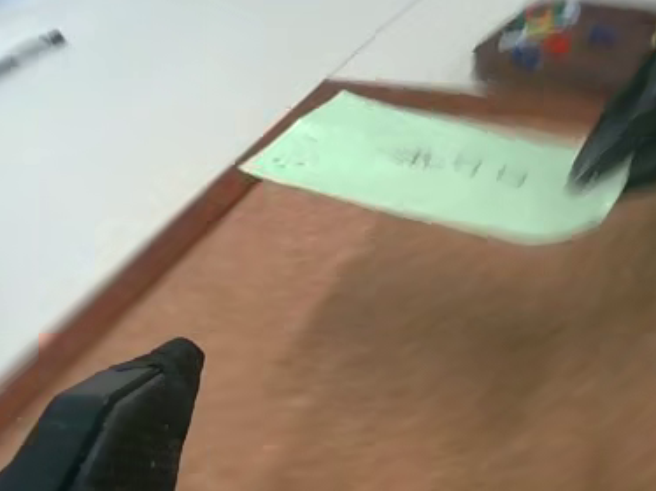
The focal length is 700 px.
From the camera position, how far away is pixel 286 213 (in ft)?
0.880

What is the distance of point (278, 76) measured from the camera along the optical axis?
1.332ft

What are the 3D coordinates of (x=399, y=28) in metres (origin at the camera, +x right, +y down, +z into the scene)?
(0.044, -0.132, 0.433)

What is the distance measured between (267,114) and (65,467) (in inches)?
12.35

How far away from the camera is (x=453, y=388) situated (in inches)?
7.26

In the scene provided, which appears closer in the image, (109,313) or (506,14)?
(109,313)

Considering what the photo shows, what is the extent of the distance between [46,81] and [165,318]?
0.292m

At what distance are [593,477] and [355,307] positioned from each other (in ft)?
0.296

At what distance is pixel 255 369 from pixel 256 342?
1.1 centimetres

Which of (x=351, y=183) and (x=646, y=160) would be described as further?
(x=351, y=183)

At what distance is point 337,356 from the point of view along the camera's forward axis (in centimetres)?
20.3

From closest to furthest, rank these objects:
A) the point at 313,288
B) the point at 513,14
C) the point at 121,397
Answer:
the point at 121,397, the point at 313,288, the point at 513,14

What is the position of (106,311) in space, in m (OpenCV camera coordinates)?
(-0.075, 0.023, 0.238)

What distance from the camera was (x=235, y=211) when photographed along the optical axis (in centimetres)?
27.6

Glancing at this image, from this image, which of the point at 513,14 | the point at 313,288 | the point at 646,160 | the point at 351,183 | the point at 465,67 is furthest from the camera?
the point at 513,14

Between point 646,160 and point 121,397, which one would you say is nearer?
point 121,397

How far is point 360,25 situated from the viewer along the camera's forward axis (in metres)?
0.448

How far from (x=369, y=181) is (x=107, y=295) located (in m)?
0.128

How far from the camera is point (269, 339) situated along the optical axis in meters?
0.214

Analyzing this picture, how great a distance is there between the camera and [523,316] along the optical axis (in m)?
0.201

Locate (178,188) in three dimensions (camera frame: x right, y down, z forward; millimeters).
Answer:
(-67, -25, 322)

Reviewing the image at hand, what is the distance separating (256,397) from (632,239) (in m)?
0.130

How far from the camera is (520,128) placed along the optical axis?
286 millimetres
